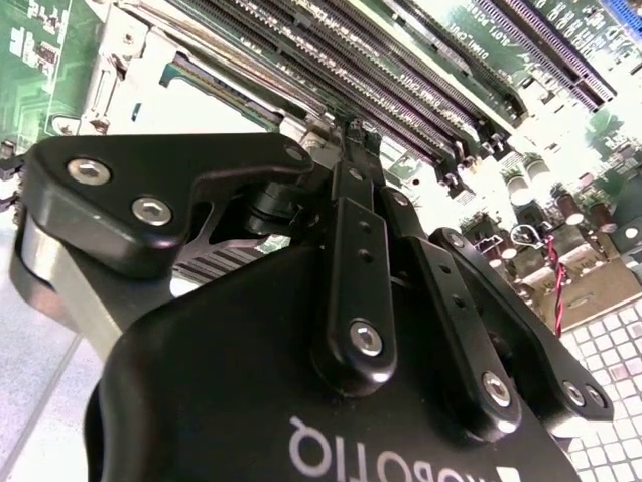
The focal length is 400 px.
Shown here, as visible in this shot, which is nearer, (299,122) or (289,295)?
(289,295)

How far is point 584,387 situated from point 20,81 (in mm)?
200

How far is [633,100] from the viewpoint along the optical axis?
0.442ft

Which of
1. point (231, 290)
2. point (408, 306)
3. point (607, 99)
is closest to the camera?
point (231, 290)

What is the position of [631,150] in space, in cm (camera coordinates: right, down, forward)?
(11.6, -3.4, 14.8)

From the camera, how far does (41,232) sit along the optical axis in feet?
0.241

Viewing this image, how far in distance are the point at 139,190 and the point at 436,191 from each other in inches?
4.81

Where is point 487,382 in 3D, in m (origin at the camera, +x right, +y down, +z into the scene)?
(0.032, 0.027, 0.076)

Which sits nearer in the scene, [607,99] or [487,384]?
[487,384]

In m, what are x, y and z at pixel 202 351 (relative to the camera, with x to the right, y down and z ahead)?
(-0.018, 0.017, 0.062)

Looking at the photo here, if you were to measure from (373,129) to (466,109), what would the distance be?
0.106ft

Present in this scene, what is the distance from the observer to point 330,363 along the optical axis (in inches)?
2.61

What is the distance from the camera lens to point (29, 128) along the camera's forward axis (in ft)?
0.506

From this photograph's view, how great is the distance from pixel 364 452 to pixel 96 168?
70mm

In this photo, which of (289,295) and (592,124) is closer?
(289,295)

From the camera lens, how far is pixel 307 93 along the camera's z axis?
0.138m

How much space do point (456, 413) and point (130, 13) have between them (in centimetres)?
13.8

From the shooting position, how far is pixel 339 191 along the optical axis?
0.114 m

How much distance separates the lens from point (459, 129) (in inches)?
5.57

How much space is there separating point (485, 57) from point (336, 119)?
5.2 centimetres

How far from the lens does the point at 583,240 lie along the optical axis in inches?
6.41

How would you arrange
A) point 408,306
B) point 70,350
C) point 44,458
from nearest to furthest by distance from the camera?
point 408,306 < point 44,458 < point 70,350

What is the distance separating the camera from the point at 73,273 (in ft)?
0.239
